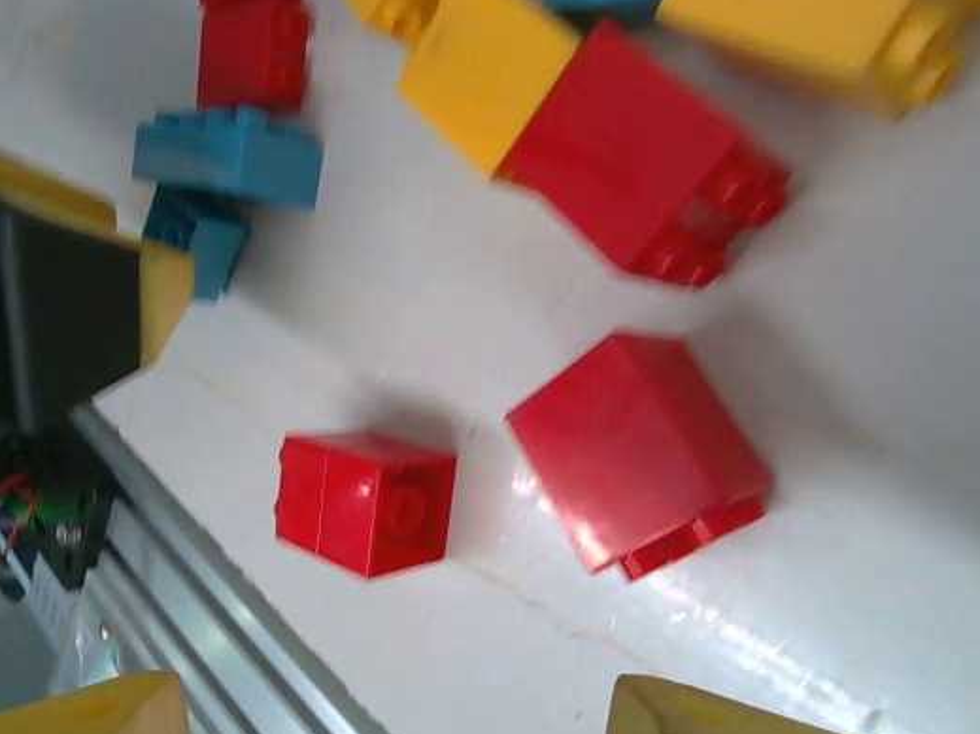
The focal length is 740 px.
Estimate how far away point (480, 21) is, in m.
0.16
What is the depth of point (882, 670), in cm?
14.2
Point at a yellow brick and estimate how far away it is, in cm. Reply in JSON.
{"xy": [490, 57], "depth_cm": 15.7}
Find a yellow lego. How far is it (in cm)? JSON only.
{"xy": [884, 48], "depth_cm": 11.2}
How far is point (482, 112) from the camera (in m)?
0.16
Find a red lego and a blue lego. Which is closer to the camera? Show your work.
Red lego: pixel (644, 463), depth ≈ 14.0 cm
Blue lego: pixel (225, 151), depth ≈ 22.2 cm
Depths: 14.0 < 22.2
Closer to the camera: red lego
